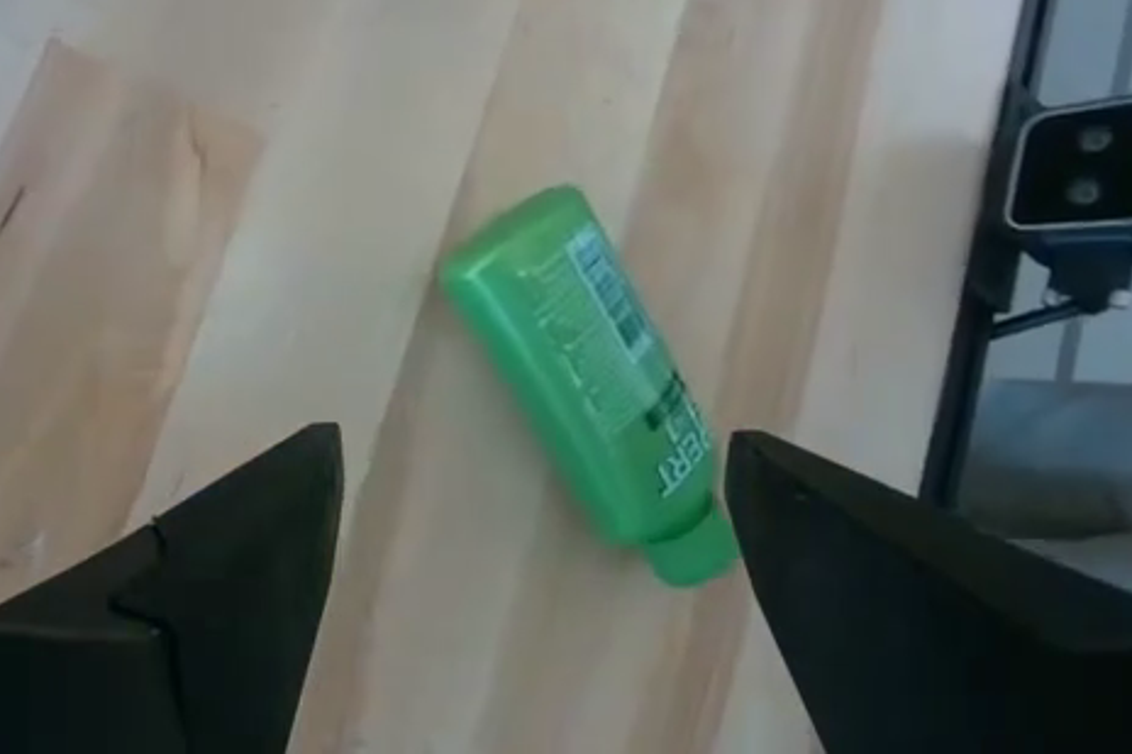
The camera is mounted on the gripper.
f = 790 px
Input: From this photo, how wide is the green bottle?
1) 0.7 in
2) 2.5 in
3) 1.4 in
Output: 3) 1.4 in
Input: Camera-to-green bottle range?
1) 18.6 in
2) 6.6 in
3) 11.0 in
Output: 2) 6.6 in
